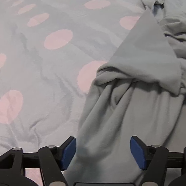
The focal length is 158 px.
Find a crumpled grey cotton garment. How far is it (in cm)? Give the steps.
Position in the image: (147, 79)
Opposite edges: (97, 71), (178, 116)
Apparent span = sqrt((178 - 97)^2 + (116 - 71)^2) = 93 px
Physical span ≈ 14.2 cm
Depth = focal length * physical span / apparent span = 158 * 14.2 / 93 = 24.1 cm
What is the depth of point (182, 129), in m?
0.225
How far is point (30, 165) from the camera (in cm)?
9.4
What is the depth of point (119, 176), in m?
0.197
